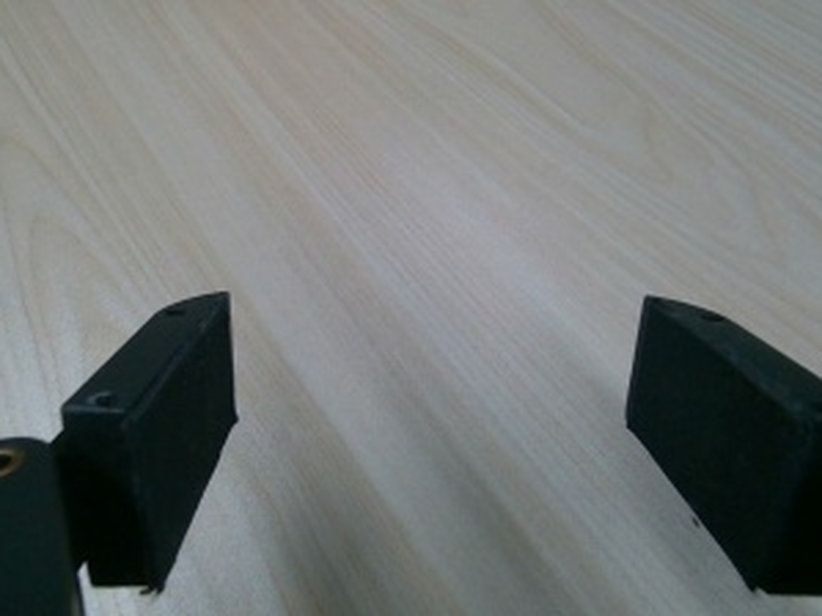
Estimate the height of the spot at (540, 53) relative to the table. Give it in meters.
0.00 metres
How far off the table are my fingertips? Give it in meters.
0.03 metres
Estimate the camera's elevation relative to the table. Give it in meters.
0.13 metres
